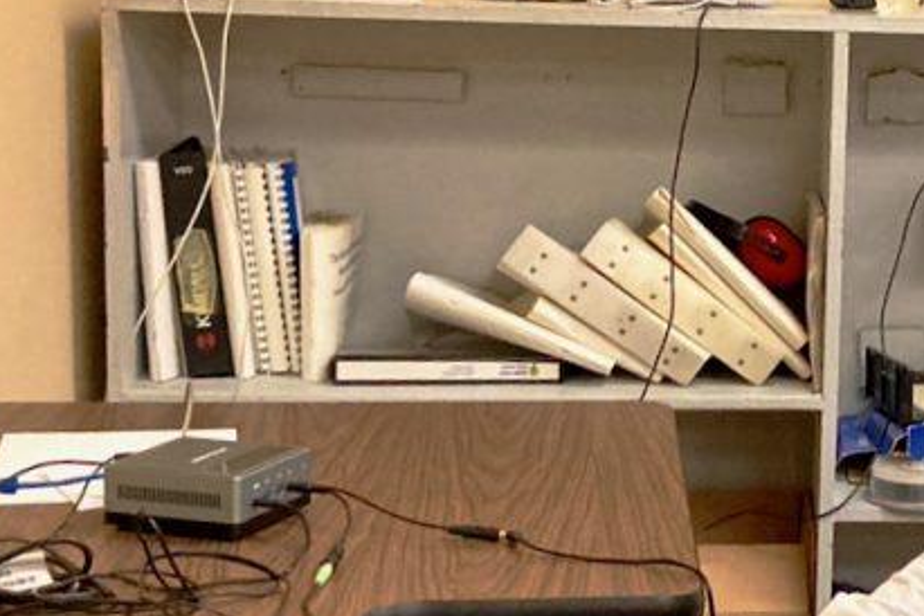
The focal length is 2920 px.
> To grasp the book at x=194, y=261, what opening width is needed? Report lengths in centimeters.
approx. 5 centimeters
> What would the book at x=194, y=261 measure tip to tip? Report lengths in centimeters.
approx. 27 centimeters
